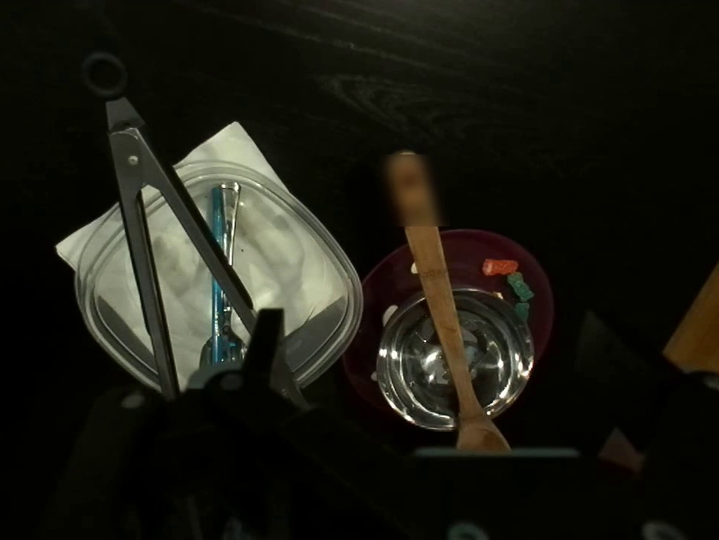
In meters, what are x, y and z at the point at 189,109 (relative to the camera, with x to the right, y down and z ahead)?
(-0.117, -0.111, 0.373)

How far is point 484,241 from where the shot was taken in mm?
454

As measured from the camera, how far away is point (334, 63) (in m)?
0.381

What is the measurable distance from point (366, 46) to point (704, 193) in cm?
31.7

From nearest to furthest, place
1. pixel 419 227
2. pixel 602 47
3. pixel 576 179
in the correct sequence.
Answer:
pixel 419 227 → pixel 602 47 → pixel 576 179

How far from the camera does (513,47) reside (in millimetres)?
402

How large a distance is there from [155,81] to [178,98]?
0.059 ft

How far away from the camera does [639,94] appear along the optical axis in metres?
0.436

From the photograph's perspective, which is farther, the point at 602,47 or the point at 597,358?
the point at 602,47

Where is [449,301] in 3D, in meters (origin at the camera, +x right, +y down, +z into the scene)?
(0.064, 0.023, 0.397)

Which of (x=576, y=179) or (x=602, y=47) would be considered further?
(x=576, y=179)

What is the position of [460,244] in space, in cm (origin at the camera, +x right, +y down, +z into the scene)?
(8.2, -2.1, 45.2)

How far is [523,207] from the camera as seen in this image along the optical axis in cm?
45.6

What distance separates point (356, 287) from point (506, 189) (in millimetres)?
167

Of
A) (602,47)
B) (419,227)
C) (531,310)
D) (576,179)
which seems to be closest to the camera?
(419,227)

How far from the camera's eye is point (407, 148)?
1.365 feet

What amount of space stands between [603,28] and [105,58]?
0.342m

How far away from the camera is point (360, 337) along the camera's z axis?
1.517 ft

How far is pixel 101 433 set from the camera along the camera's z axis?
0.095 metres

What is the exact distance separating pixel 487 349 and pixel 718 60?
0.923 ft

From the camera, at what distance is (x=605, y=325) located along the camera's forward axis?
5.90 inches

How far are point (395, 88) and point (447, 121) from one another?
0.156ft

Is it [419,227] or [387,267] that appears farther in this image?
[387,267]
